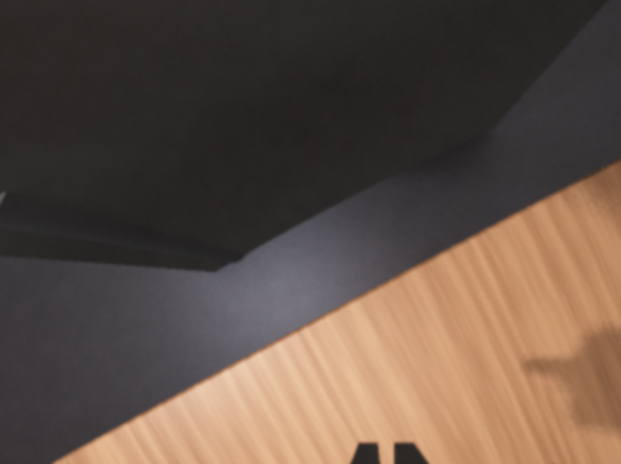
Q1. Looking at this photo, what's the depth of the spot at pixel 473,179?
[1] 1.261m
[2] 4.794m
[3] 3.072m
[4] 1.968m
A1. [1] 1.261m

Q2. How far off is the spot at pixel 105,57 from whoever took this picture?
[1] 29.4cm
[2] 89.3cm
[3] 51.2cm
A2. [1] 29.4cm

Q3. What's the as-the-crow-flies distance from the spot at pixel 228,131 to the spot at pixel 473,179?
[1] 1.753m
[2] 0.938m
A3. [2] 0.938m

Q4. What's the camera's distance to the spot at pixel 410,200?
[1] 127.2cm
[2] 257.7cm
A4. [1] 127.2cm

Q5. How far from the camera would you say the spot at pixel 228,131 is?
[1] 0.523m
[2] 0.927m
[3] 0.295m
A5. [1] 0.523m

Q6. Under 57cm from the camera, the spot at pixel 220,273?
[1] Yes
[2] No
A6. [2] No

